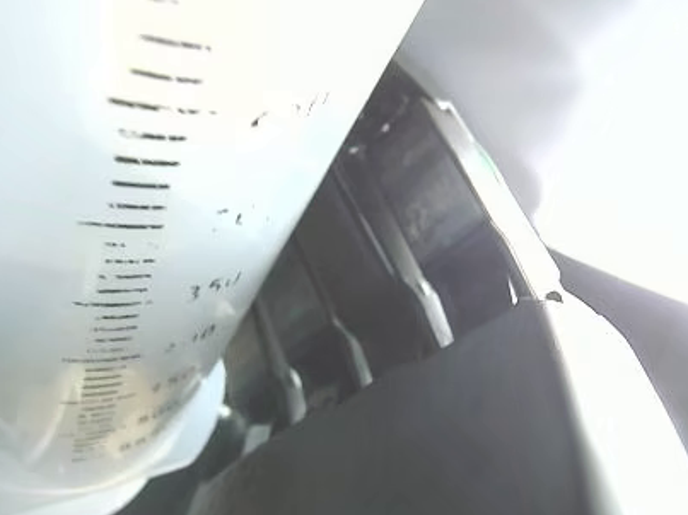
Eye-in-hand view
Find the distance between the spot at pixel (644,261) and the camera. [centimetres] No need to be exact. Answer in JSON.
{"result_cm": 46}
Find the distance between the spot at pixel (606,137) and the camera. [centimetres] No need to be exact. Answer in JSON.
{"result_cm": 40}
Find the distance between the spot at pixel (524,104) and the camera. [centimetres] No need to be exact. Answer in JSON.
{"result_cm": 40}
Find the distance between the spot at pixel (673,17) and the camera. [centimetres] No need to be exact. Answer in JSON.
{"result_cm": 35}
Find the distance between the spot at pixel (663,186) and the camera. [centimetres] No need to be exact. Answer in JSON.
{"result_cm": 42}
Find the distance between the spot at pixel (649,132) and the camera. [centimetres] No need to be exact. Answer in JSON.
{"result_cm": 40}
